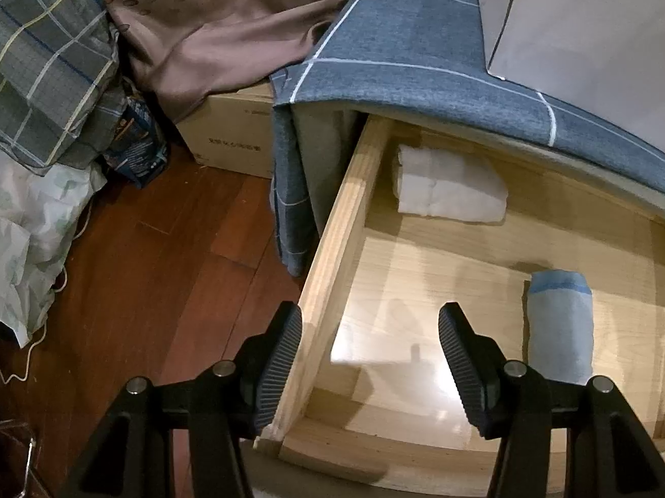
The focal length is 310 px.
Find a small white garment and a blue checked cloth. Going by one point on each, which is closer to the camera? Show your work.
Small white garment: at (434, 181), depth ≈ 23.6 cm
Blue checked cloth: at (403, 45), depth ≈ 15.8 cm
Depths: 15.8 < 23.6
Closer: blue checked cloth
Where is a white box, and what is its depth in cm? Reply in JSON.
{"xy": [590, 18], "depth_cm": 9.9}
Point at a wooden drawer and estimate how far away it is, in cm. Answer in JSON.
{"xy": [369, 408], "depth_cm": 19.8}
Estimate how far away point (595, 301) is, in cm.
23.8
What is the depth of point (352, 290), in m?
0.236
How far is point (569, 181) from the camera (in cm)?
29.7
